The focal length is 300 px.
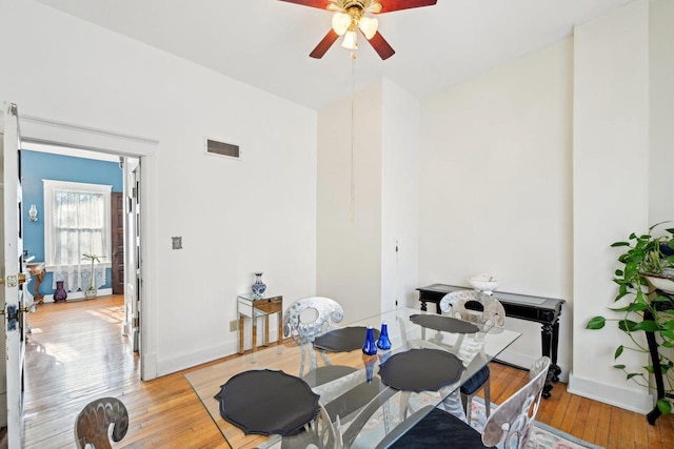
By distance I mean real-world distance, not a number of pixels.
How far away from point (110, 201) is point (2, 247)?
5.34 meters

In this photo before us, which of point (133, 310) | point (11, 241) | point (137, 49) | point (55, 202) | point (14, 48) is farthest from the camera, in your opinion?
point (55, 202)

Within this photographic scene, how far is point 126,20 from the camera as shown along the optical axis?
247 centimetres

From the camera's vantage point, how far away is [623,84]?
236 centimetres

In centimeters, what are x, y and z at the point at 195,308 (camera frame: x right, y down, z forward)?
(-148, 88, 310)

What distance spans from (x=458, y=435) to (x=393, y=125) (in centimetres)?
303

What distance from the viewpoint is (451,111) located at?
3.60m

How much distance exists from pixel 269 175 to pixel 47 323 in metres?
4.14

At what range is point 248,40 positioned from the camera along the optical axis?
2742 millimetres

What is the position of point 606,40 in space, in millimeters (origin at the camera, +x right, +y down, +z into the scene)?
(2202, -1508, 2426)

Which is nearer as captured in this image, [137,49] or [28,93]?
[28,93]

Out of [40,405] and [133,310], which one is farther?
[133,310]

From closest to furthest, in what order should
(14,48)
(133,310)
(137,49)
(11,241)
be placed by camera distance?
(11,241) → (14,48) → (137,49) → (133,310)

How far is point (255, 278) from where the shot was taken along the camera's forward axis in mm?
3584

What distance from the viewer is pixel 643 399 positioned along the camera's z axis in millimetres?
2221

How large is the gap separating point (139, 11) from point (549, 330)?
13.9ft

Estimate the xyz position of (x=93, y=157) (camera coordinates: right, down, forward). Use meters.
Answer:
(-5.29, -1.46, 6.43)

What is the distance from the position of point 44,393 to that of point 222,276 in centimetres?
170

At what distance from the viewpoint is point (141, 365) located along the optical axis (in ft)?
9.19

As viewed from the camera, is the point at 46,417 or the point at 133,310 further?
the point at 133,310

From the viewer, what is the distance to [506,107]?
10.4 feet

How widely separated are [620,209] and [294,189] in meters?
3.29

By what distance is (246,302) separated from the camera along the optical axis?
3.30 m
